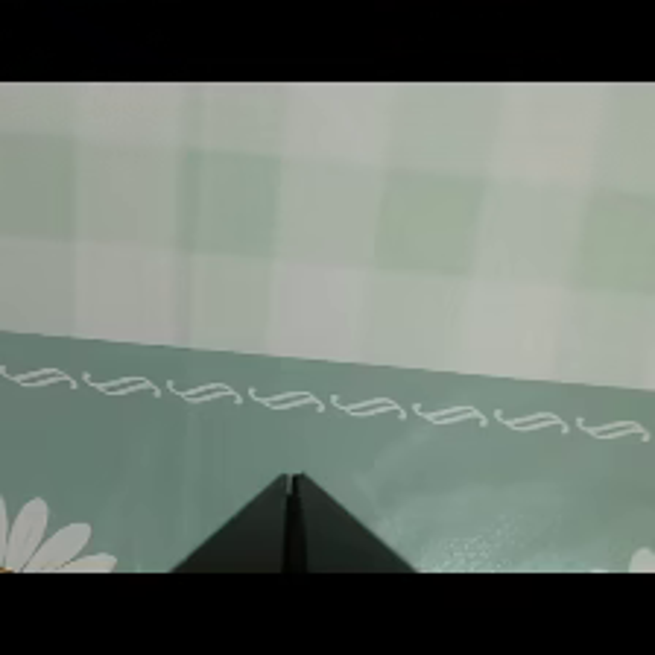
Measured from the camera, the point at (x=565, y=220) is 277 mm away.
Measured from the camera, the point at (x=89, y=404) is 300 mm away.
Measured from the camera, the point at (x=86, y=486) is 311 mm away.
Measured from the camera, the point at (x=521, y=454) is 308 mm away.
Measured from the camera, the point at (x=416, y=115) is 264 mm away.
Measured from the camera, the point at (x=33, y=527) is 316 mm away.
